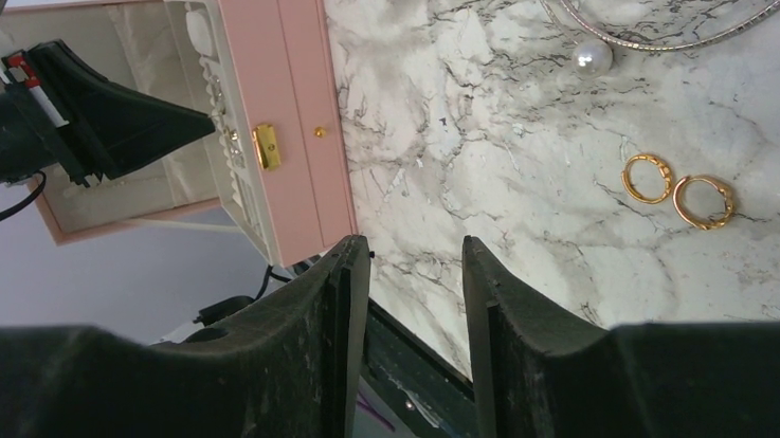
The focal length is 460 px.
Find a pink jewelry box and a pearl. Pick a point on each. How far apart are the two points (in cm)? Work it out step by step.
Pink jewelry box: at (227, 52), depth: about 33.0 cm
Pearl: at (594, 57), depth: about 17.7 cm
Difference in the image plane: about 21.6 cm
Depth difference = 33.0 - 17.7 = 15.3 cm
Straight-line distance = sqrt(difference in the image plane^2 + depth difference^2) = sqrt(21.6^2 + 15.3^2) = 26.5 cm
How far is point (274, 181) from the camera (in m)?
0.38
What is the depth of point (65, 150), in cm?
31.5
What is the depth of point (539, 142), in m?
0.23
